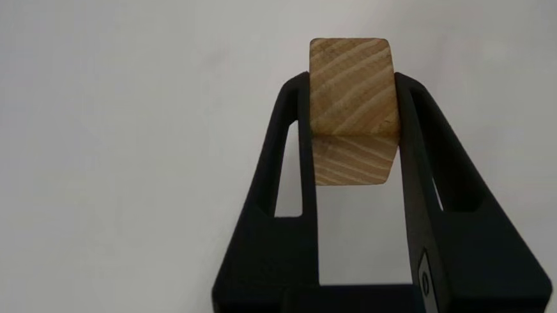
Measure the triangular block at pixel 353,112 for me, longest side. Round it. 5 centimetres
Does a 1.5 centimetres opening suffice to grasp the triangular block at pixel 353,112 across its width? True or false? false
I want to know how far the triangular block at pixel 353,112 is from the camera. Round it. 12 centimetres
